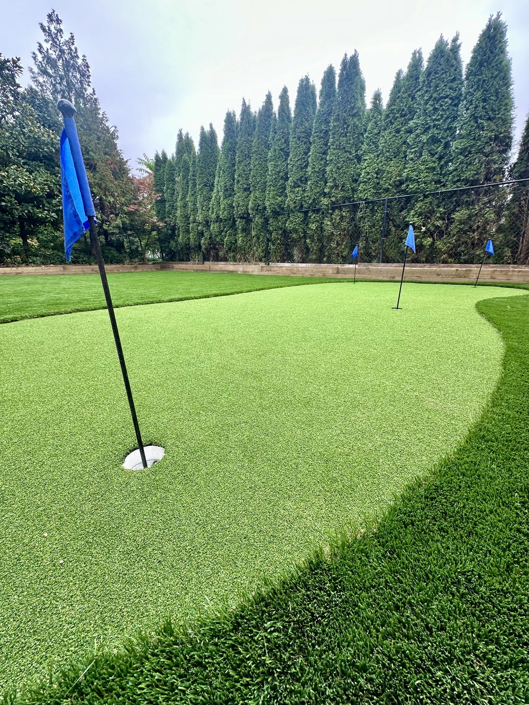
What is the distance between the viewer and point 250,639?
29.9 inches

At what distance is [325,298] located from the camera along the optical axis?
21.5 ft

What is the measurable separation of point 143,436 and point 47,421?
70 centimetres

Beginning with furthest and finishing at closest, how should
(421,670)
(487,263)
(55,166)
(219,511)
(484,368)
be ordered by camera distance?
1. (55,166)
2. (487,263)
3. (484,368)
4. (219,511)
5. (421,670)

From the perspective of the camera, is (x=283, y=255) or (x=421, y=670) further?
(x=283, y=255)

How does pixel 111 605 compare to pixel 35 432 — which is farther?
pixel 35 432

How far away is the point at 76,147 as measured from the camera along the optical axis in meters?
1.06

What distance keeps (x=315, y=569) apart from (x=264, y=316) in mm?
3969

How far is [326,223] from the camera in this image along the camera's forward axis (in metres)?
12.0

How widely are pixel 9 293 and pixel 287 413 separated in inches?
339

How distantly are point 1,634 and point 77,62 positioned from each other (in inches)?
1033

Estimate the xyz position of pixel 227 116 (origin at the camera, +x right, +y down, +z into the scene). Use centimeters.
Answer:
(-201, -1273, 1517)

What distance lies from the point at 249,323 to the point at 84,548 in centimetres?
339

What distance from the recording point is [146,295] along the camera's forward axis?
718cm

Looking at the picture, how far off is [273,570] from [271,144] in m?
16.5

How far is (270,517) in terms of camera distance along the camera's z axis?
1.13 m

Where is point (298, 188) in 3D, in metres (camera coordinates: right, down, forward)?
(1.56, -7.52, 12.88)

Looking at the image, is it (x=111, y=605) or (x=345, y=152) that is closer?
(x=111, y=605)

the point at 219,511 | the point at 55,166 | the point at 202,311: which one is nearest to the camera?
the point at 219,511

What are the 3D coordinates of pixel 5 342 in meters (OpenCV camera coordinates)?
(-3.06, -0.12, 3.32)

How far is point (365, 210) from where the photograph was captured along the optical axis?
35.6 ft

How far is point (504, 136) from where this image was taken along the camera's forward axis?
8.39 m

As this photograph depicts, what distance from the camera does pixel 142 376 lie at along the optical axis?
2.46m
